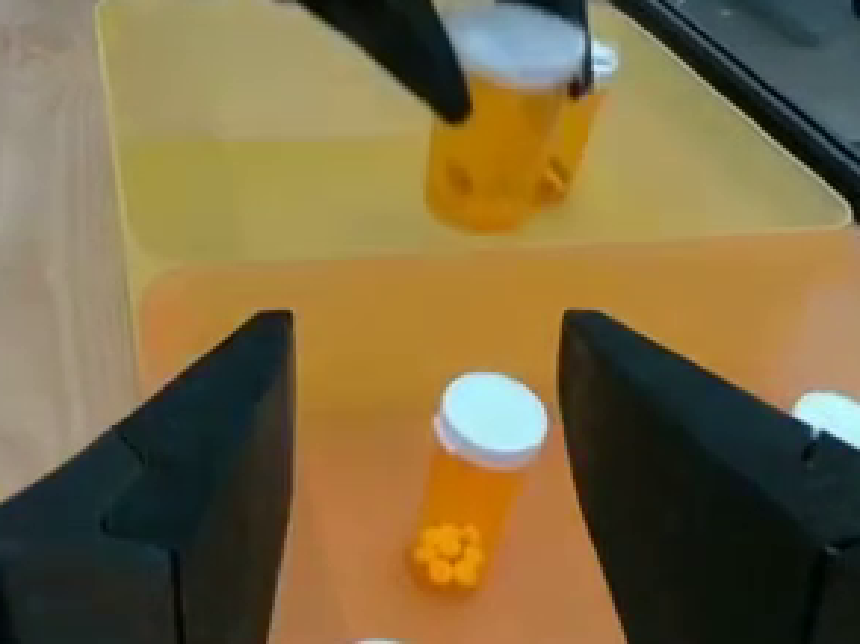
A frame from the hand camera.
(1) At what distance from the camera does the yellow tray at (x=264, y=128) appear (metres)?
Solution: 0.447 m
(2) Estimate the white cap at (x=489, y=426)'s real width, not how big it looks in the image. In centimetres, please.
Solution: 2.6 cm
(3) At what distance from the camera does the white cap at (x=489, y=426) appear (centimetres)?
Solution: 23.3 cm
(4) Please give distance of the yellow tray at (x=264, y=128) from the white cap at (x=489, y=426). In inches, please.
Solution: 9.5 in
